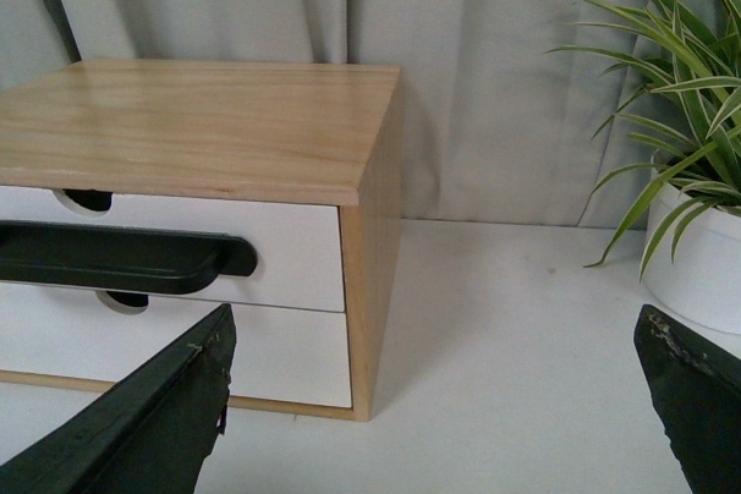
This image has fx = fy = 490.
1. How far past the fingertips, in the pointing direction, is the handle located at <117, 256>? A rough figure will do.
about 156 millimeters
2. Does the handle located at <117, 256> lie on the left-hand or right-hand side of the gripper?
left
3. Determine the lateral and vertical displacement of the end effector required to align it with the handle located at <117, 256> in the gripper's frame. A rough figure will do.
166 millimeters left / 98 millimeters down
